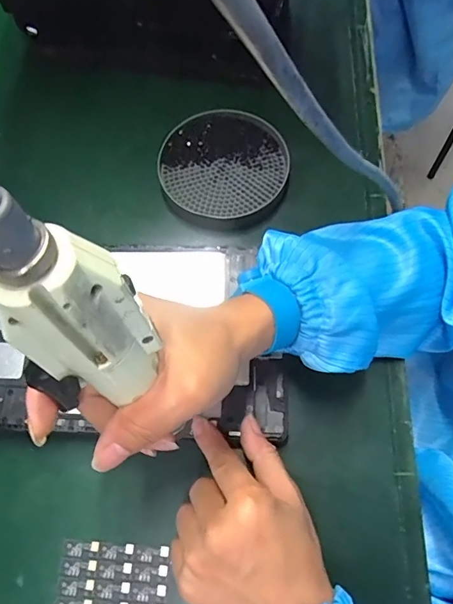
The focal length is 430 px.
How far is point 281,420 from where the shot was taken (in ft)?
0.983

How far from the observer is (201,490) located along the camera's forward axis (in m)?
0.270

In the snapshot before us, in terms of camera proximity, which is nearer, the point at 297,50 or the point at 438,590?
the point at 438,590

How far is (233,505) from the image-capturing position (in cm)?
23.6

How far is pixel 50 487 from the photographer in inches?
11.91

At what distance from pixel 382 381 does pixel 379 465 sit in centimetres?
6.3

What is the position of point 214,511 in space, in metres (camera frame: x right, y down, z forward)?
(-0.007, 0.121, 0.243)

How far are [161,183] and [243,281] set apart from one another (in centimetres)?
17.1

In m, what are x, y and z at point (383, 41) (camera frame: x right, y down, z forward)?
(0.250, -0.414, 0.740)

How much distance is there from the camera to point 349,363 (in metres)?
0.273

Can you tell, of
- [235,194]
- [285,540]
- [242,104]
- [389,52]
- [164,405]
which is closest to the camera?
[164,405]

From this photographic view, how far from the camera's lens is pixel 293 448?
0.320 metres

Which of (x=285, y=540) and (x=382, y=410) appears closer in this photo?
(x=285, y=540)

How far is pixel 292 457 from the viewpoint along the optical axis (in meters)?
0.318

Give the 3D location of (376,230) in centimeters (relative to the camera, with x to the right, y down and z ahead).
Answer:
(10.0, -4.7, 29.9)

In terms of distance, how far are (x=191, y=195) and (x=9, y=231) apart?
0.951ft

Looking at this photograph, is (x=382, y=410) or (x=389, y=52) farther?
(x=389, y=52)

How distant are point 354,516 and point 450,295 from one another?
0.166 meters

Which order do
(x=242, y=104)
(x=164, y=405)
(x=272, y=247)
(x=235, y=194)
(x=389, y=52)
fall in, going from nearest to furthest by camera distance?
1. (x=164, y=405)
2. (x=272, y=247)
3. (x=235, y=194)
4. (x=242, y=104)
5. (x=389, y=52)

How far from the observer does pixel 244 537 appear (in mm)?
228

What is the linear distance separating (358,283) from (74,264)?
7.35 inches

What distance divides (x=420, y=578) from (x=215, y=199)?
0.326m

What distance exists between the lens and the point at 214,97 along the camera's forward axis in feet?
1.416
